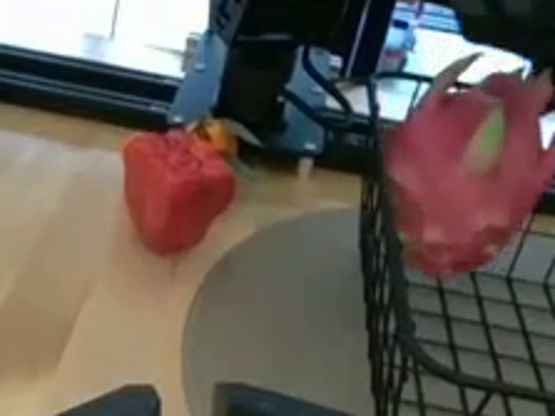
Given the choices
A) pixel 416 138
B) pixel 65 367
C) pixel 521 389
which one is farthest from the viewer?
pixel 416 138

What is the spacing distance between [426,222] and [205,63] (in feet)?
1.074

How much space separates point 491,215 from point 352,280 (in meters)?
0.120

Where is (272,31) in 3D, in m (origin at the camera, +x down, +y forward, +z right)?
(-0.129, 0.621, -0.007)

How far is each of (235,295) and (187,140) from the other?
10.9cm

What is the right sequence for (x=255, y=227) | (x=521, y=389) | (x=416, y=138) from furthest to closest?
(x=255, y=227)
(x=416, y=138)
(x=521, y=389)

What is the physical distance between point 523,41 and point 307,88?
14.21 inches

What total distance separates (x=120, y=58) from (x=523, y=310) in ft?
1.386

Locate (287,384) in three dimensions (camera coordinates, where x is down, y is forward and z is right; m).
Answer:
(0.102, 0.468, 0.005)

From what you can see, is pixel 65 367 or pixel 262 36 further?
pixel 262 36

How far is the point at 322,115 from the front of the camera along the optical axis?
717mm

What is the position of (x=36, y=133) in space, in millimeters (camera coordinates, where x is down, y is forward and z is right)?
(-63, 652, -200)

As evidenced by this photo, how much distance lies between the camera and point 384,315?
50.7 centimetres

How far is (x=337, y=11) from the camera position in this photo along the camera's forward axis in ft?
2.075

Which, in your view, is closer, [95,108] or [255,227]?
[255,227]

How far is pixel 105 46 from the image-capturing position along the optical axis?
2.593ft

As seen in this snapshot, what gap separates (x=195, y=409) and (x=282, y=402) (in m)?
0.359

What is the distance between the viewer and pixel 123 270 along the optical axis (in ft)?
1.723

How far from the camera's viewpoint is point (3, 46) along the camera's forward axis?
74.6 centimetres

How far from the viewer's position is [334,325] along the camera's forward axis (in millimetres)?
526

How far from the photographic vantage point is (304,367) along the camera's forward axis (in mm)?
485

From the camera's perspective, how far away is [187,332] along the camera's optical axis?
486 mm

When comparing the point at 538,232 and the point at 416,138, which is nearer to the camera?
the point at 416,138
